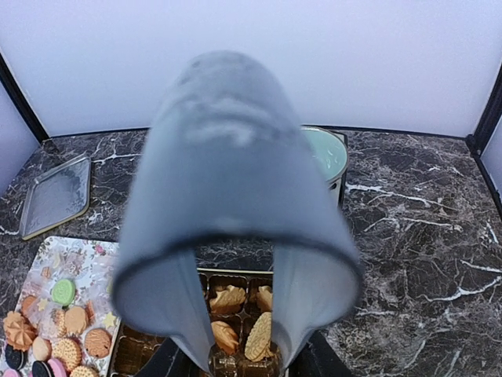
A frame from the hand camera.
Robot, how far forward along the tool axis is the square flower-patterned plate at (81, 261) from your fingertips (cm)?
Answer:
21.6
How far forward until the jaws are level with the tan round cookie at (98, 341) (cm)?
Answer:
9.8
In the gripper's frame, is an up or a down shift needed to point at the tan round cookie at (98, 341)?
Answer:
down
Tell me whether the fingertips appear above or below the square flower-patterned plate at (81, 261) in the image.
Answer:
below
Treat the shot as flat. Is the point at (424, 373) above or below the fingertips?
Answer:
below
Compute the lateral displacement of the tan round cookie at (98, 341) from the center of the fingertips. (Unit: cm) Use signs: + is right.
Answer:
-18.6
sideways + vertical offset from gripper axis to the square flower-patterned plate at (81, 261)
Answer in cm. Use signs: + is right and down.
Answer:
-26.0, 17.3
